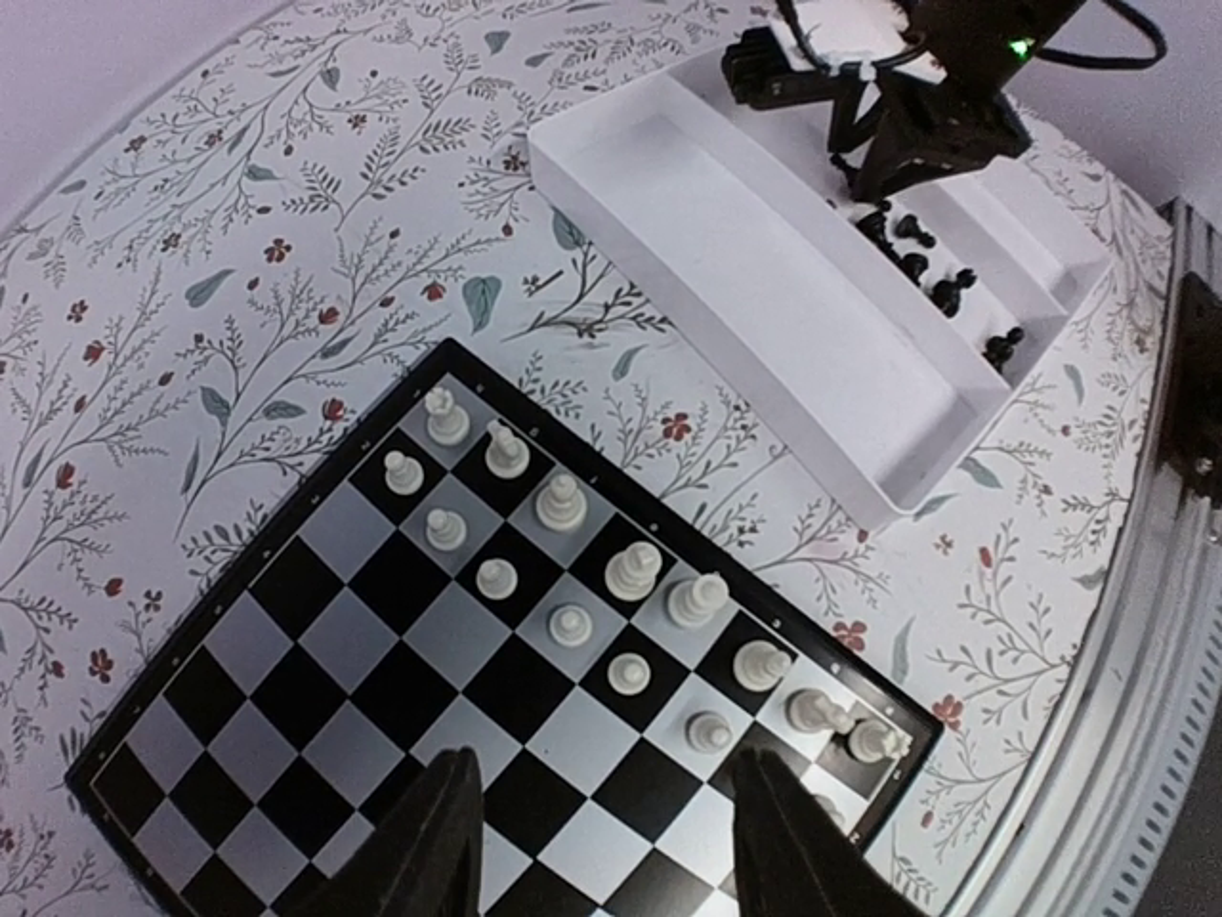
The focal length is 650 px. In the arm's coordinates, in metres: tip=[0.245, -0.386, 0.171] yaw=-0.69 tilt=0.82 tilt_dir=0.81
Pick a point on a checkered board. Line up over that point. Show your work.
Checkered board: pixel (346, 654)
Where the gripper would land: (579, 731)
Gap right in the image: about -0.092 m
Gap up in the image: about 0.025 m
Image right, in the arm's axes = (cos(yaw), sin(yaw)) = (cos(-0.69), sin(-0.69)) = (0.771, -0.637)
Image up, in the arm's axes = (-sin(yaw), cos(yaw)) = (0.637, 0.771)
Move = gap right * image right + gap up * image up = -0.092 * (0.771, -0.637) + 0.025 * (0.637, 0.771) = (-0.055, 0.078) m
Goal = tip + move = (0.245, -0.386) + (-0.055, 0.078) = (0.190, -0.308) m
Length of the move = sqrt((-0.055)^2 + 0.078^2) = 0.095 m
Already lined up (within 0.02 m)? 0.095 >= 0.02, so no
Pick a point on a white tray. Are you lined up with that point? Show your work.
White tray: pixel (701, 191)
Where the gripper would land: (579, 731)
Gap right in the image: about 0.064 m
Gap up in the image: about 0.274 m
Image right, in the arm's axes = (cos(yaw), sin(yaw)) = (cos(-0.69), sin(-0.69)) = (0.771, -0.637)
Image up, in the arm's axes = (-sin(yaw), cos(yaw)) = (0.637, 0.771)
Move = gap right * image right + gap up * image up = 0.064 * (0.771, -0.637) + 0.274 * (0.637, 0.771) = (0.224, 0.170) m
Goal = tip + move = (0.245, -0.386) + (0.224, 0.170) = (0.469, -0.216) m
Length of the move = sqrt(0.224^2 + 0.170^2) = 0.281 m
Lined up (within 0.02 m)? 0.281 >= 0.02, so no
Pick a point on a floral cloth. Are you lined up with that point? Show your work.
Floral cloth: pixel (319, 209)
Where the gripper would land: (579, 731)
Gap right in the image: about -0.151 m
Gap up in the image: about 0.262 m
Image right, in the arm's axes = (cos(yaw), sin(yaw)) = (cos(-0.69), sin(-0.69)) = (0.771, -0.637)
Image up, in the arm's axes = (-sin(yaw), cos(yaw)) = (0.637, 0.771)
Move = gap right * image right + gap up * image up = -0.151 * (0.771, -0.637) + 0.262 * (0.637, 0.771) = (0.050, 0.298) m
Goal = tip + move = (0.245, -0.386) + (0.050, 0.298) = (0.295, -0.088) m
Length of the move = sqrt(0.050^2 + 0.298^2) = 0.302 m
Lined up (within 0.02 m)? 0.302 >= 0.02, so no
